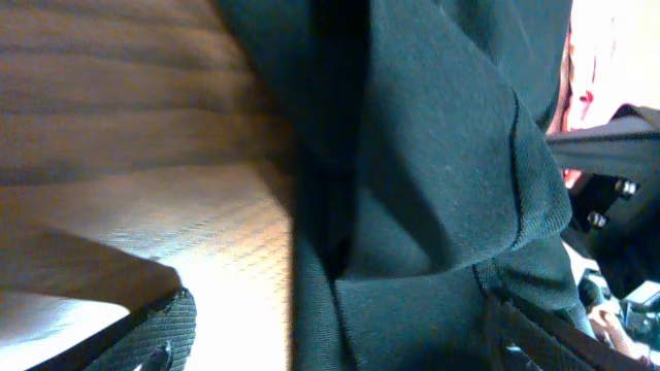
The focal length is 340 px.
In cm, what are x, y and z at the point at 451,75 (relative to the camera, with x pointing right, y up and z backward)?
(3.4, 3.2, -9.7)

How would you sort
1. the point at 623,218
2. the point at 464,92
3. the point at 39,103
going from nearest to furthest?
1. the point at 39,103
2. the point at 464,92
3. the point at 623,218

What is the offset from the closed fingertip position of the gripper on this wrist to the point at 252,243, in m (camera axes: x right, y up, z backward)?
(-0.026, 0.014, -0.017)

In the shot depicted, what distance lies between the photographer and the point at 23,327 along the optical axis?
2.86 inches

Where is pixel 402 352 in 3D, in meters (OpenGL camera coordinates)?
(0.029, -0.071, -0.141)

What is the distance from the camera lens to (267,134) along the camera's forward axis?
111mm

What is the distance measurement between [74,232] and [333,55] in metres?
0.087

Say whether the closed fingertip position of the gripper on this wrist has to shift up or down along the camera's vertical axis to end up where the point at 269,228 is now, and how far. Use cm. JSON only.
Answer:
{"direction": "up", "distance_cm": 1.9}

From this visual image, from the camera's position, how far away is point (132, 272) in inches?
3.42

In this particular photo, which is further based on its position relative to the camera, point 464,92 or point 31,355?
point 464,92

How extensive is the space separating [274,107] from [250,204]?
0.109 ft

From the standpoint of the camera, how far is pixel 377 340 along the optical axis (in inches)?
5.42

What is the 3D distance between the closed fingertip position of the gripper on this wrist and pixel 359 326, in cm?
4.8

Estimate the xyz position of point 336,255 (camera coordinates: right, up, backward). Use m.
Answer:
(0.001, -0.027, -0.132)

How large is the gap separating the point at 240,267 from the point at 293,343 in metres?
0.044

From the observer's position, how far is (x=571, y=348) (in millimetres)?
61

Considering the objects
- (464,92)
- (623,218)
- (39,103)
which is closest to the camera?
(39,103)

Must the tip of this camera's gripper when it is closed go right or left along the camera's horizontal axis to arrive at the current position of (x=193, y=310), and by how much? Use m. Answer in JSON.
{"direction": "left", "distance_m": 0.040}

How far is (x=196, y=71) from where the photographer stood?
0.092 meters

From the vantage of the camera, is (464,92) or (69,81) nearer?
(69,81)

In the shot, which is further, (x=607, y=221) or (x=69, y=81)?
(x=607, y=221)

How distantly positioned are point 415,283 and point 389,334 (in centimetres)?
2.4

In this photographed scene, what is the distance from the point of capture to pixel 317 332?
13.3 centimetres

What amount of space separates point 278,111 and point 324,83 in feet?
0.058

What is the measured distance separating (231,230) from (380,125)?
0.056 meters

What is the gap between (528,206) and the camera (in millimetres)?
107

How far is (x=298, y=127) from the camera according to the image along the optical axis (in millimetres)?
116
